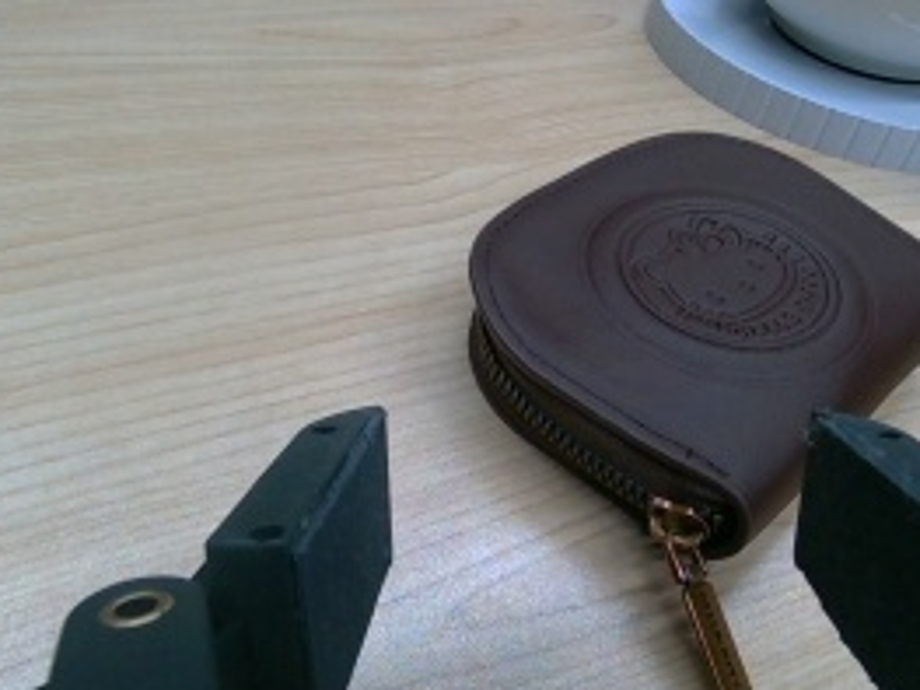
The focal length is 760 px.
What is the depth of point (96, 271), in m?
0.176
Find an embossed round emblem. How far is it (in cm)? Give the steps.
Location: (722, 271)
Endpoints: (621, 265), (836, 289)
Size in pixels = √((836 - 621)² + (289 - 265)²) = 216 px
Real size ≈ 4.8 cm
Distance = focal length × real size / size in pixels = 760 × 4.8 / 216 = 16.9 cm
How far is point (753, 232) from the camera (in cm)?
17.5
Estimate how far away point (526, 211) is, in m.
0.170
